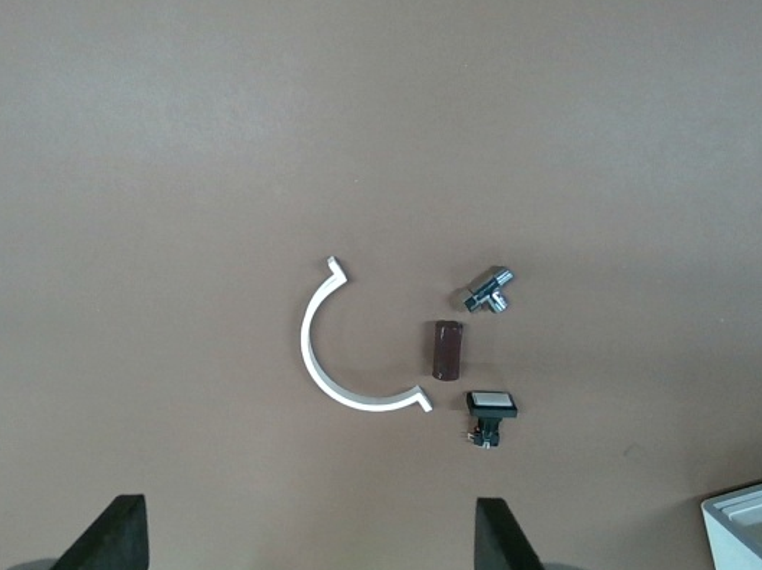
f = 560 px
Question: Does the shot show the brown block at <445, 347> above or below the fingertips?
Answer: The brown block at <445, 347> appears above the fingertips in the shot.

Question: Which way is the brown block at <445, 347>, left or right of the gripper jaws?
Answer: Pretty sure it's right.

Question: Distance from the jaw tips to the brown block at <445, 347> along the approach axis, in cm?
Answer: 43.3 cm in the pointing direction.

